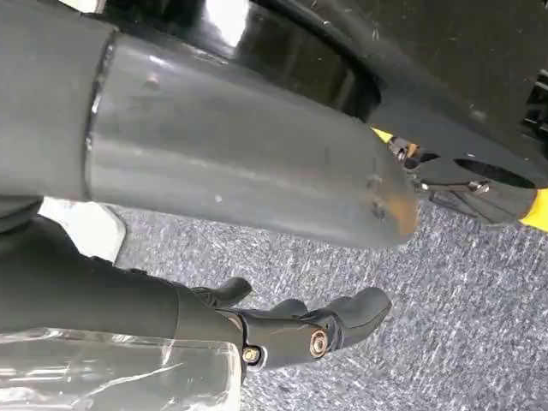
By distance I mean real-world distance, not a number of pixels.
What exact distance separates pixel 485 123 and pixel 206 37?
11.3cm

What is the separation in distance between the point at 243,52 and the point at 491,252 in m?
0.561

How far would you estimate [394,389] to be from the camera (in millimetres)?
599

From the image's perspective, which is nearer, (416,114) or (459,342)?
(416,114)

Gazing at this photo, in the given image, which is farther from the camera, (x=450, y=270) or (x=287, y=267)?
(x=287, y=267)

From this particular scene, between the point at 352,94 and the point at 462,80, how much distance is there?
42mm

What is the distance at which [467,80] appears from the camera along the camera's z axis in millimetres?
133

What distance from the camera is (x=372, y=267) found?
2.130 feet

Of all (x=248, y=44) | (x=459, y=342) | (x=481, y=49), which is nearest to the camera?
(x=248, y=44)

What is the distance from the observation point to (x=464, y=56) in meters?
0.128

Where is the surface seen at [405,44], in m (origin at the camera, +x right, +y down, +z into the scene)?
(0.042, -0.051, 0.116)

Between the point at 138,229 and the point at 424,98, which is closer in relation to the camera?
the point at 424,98

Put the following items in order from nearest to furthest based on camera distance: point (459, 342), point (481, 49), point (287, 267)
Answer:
1. point (481, 49)
2. point (459, 342)
3. point (287, 267)

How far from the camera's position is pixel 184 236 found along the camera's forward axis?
36.59 inches

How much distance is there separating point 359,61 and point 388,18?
1.5 cm

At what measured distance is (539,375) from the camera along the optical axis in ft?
1.600

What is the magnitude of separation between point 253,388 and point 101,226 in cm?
62.5

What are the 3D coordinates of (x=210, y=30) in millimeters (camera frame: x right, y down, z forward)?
(-18, -49, 104)

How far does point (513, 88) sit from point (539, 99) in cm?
5.4

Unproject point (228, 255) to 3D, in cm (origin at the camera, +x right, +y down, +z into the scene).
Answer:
(-10.2, 11.3, 84.1)

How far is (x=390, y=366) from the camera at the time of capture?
60.9 cm

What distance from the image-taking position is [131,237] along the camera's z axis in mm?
1048

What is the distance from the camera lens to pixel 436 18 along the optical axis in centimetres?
11.8
